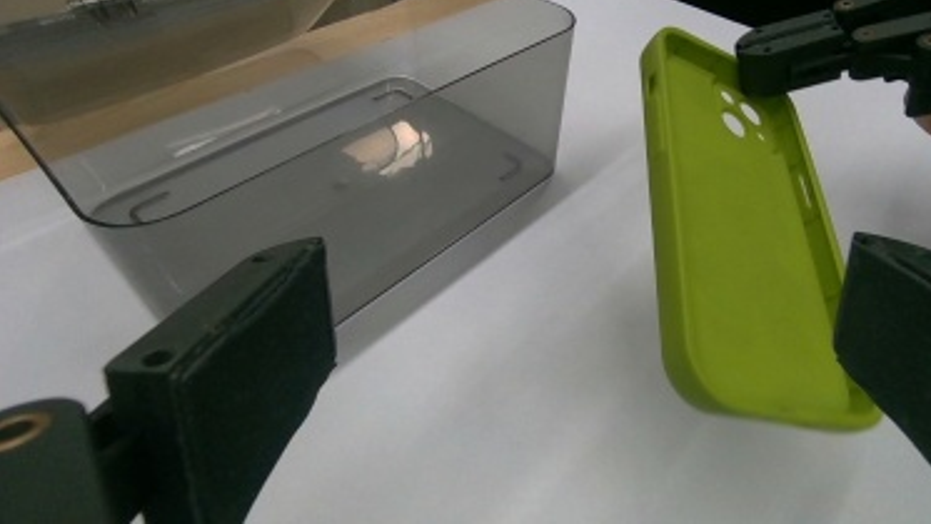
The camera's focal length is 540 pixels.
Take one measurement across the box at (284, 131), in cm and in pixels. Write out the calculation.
Physical size ≈ 27.1 cm
Opposite edges: (16, 131), (557, 131)
Size in the image = 557 - 16 = 541 px
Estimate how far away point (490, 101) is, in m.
0.255
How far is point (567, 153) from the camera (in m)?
0.361
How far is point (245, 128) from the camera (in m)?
0.356
